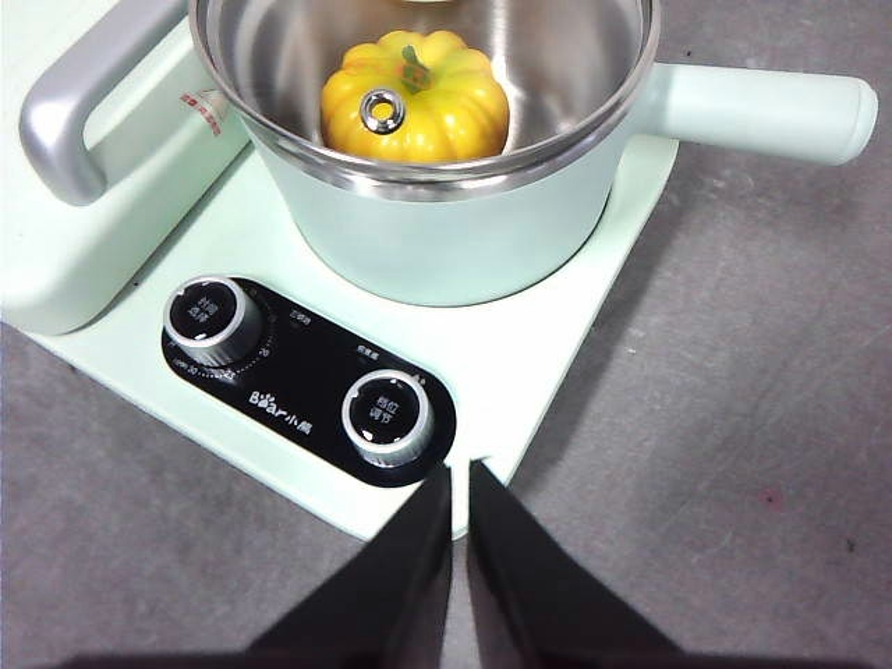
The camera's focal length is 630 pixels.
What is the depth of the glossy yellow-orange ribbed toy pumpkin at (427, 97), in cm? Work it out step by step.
Actual size: about 7.6 cm
Edge pixels: (321, 97), (506, 97)
Size in pixels = 506 - 321 = 185 px
Distance from the camera = focal length * actual size / size in pixels = 630 * 7.6 / 185 = 25.9 cm
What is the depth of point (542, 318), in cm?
26.9
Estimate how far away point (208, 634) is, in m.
0.27
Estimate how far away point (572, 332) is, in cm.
26.6
